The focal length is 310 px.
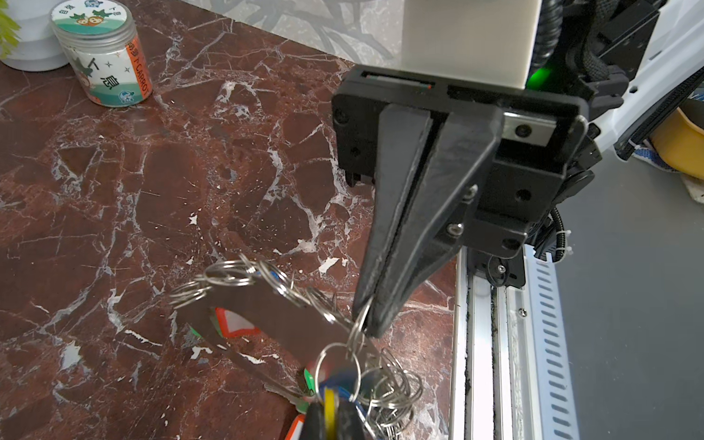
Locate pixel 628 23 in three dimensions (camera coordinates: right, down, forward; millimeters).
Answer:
(164, -109, 207)

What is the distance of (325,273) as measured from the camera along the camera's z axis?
346 mm

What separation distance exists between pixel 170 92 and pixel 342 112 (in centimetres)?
41.2

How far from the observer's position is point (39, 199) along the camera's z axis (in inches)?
12.40

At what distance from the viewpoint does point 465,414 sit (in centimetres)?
30.4

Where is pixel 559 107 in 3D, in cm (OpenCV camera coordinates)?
(8.0, -4.0, 13.1)

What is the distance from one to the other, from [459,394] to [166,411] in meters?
0.267

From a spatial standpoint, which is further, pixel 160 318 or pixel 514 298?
pixel 514 298

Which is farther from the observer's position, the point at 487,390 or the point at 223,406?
the point at 487,390

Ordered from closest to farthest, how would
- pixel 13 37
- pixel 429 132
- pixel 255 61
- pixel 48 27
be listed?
pixel 429 132, pixel 13 37, pixel 48 27, pixel 255 61

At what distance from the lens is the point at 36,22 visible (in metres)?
0.373

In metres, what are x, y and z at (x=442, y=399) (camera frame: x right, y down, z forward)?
(0.086, 0.162, 0.300)

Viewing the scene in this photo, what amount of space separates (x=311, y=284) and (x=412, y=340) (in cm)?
11.9

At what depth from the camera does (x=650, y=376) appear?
367 millimetres

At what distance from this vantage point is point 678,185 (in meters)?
0.602

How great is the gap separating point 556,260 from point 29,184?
63.6cm

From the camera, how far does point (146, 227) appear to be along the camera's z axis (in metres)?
0.327

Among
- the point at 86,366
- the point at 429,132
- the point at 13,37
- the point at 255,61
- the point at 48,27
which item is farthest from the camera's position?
the point at 255,61

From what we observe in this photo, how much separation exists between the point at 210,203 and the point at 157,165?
3.30 inches

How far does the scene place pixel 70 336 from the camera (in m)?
0.254

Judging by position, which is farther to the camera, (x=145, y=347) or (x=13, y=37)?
(x=13, y=37)

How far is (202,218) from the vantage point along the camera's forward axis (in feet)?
1.144

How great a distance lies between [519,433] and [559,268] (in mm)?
215
